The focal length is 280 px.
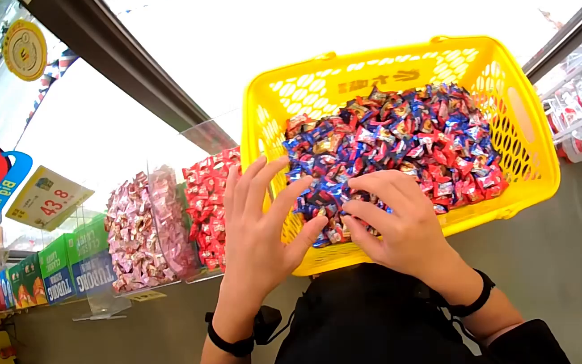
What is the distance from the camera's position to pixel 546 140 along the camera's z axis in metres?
0.293

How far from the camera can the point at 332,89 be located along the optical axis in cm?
46.1

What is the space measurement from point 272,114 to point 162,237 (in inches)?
14.21

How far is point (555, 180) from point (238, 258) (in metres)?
0.479

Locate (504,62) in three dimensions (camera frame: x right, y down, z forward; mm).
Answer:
(362, -220, 340)

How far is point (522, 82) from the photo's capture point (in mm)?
318

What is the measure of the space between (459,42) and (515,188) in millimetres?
287

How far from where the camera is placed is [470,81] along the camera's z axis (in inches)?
17.64

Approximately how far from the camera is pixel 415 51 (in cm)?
38.4

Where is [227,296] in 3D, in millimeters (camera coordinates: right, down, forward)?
(-79, 132, 298)

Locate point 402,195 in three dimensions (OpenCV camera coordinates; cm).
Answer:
(11.4, 1.3, 26.4)

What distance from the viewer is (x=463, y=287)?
0.898 ft

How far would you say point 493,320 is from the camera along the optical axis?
0.905 ft

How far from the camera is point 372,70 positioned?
1.392ft

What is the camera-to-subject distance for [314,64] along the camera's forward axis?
393mm
